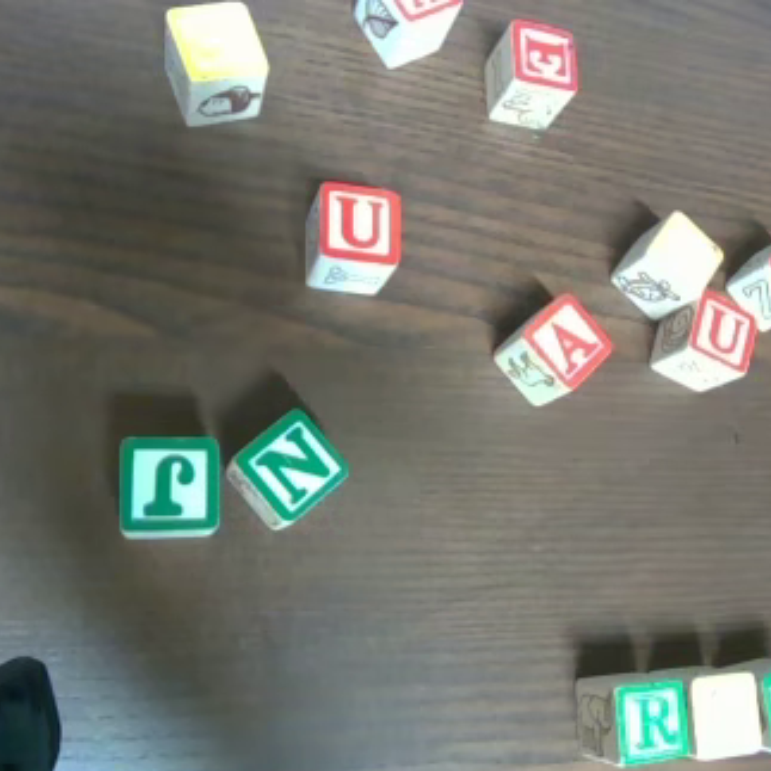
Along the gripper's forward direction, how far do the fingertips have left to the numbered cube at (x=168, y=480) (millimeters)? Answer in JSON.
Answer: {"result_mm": 144}
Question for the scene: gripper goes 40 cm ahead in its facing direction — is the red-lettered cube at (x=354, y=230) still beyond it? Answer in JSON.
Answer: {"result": false}
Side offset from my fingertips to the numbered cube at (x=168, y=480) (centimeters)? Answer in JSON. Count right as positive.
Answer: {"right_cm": -8.2}
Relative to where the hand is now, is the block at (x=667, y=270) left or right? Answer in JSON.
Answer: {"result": "right"}
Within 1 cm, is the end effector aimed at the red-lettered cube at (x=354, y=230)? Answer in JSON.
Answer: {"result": false}
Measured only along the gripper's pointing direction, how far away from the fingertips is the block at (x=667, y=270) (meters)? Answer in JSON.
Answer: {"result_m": 0.257}
